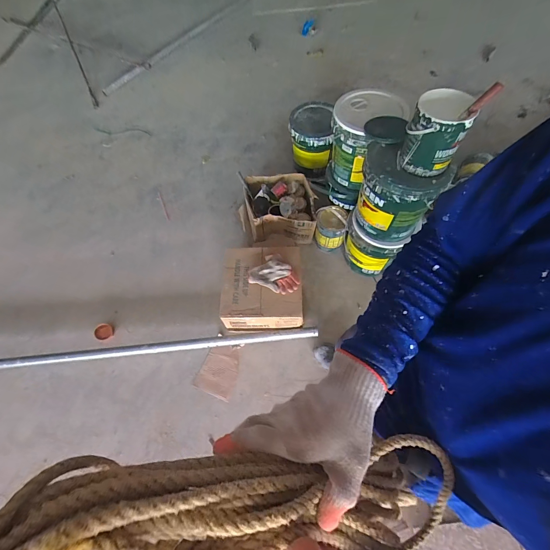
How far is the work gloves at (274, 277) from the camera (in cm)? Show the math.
Edges: (249, 270), (298, 287)
Real span ≈ 23.4 cm
Span in the image = √((298 - 249)² + (287 - 270)²) = 52 px
Focal length ≈ 290 px
Distance = focal length × real span / span in the image = 290 × 23.4 / 52 = 130.5 cm
